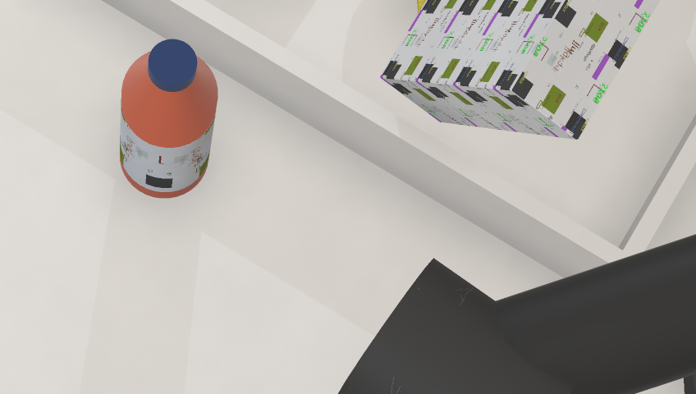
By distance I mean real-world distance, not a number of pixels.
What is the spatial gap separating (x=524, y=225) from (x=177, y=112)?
10.23 inches

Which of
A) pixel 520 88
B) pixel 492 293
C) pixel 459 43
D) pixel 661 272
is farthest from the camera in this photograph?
pixel 492 293

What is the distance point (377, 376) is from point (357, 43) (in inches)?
17.79

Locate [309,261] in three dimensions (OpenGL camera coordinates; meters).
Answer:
(-0.027, -0.044, -1.601)

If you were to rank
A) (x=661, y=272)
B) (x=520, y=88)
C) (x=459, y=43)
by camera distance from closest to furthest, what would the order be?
(x=661, y=272) < (x=520, y=88) < (x=459, y=43)

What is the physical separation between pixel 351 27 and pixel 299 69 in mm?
102

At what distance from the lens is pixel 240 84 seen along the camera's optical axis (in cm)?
163.2

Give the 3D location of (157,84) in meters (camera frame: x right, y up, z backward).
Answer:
(-0.117, 0.069, -1.435)

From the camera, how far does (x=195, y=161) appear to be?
1545mm

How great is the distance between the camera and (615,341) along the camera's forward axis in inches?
48.93

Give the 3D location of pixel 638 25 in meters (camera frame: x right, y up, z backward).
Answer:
(0.180, 0.106, -1.445)

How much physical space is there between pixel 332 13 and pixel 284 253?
179 mm

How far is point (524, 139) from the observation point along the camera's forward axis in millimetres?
1639

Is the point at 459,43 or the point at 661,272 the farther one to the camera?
the point at 459,43

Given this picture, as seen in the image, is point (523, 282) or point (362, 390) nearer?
point (362, 390)

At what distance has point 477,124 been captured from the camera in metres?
1.542

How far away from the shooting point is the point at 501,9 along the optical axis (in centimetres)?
148.5

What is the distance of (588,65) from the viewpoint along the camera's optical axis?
1.432 metres

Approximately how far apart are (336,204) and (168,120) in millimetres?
190

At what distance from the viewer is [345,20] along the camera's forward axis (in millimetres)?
1651

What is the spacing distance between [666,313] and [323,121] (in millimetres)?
426

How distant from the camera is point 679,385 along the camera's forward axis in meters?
1.602

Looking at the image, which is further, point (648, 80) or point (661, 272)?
point (648, 80)
